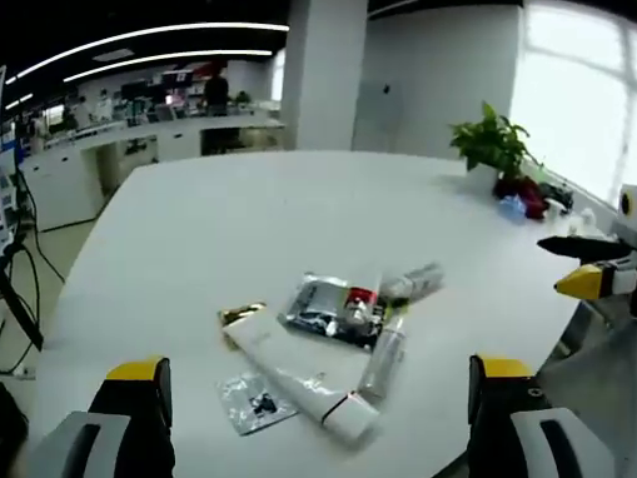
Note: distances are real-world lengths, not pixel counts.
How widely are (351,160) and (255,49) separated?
5.44 meters

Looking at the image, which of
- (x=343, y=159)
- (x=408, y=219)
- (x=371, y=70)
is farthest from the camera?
(x=371, y=70)

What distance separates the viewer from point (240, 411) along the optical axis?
20.5 cm

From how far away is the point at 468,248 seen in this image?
527 millimetres

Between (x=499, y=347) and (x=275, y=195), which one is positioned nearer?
(x=499, y=347)

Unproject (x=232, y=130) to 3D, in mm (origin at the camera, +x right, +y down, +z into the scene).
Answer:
(-1089, -1387, 3055)

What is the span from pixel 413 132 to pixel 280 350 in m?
3.02

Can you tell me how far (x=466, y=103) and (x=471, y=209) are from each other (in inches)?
79.45

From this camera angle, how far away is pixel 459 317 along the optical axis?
1.120 ft

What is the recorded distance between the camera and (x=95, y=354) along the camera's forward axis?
212 mm

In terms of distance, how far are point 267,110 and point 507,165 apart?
4750mm

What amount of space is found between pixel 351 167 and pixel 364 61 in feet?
9.99

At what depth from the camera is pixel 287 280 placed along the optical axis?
38.4 cm

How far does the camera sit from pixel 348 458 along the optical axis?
6.81 inches

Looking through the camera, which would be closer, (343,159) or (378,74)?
(343,159)

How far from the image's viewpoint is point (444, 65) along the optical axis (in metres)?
2.10

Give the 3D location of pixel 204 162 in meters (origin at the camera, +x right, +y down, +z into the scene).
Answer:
(-0.446, -0.306, 0.945)

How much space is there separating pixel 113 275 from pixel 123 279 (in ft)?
0.09

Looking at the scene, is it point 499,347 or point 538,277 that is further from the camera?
point 538,277

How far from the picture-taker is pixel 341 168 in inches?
38.45

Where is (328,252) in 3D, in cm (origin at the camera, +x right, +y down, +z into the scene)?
(1.8, 2.3, 46.2)

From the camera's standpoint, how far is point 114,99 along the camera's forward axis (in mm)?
3521

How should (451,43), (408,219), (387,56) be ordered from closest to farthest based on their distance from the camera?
(408,219), (451,43), (387,56)
